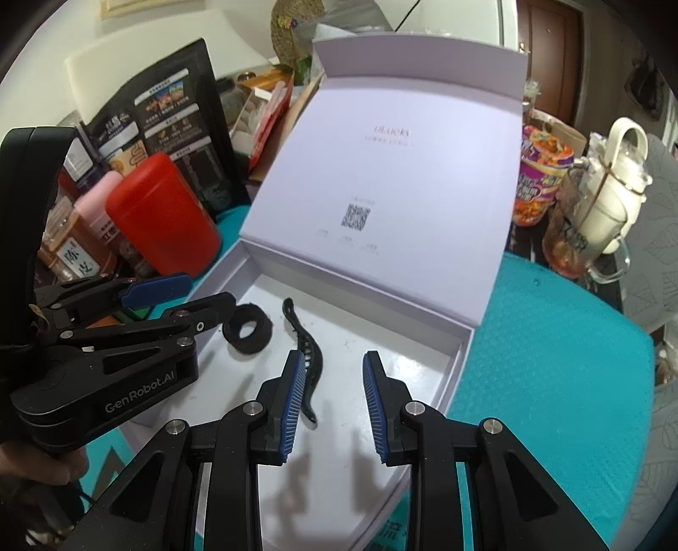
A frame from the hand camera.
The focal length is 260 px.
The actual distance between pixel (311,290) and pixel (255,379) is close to 3.8 in.
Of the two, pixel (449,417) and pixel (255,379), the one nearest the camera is pixel (449,417).
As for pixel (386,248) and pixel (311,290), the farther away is pixel (311,290).
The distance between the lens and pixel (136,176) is 7.8 in.
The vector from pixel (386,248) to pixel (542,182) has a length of 8.4 in.
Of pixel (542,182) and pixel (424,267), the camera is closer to pixel (424,267).
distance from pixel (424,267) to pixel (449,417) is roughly 4.6 in
